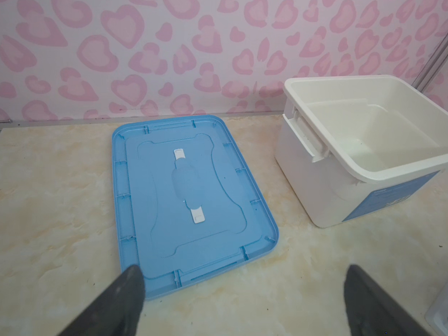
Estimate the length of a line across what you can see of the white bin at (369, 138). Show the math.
Actual size ≈ 34.3 cm
Edges: (285, 175), (422, 94)
Size in pixels = √((422 - 285)² + (175 - 94)²) = 159 px
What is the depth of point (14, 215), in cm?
36.4
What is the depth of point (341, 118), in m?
0.57
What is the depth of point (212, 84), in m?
0.60
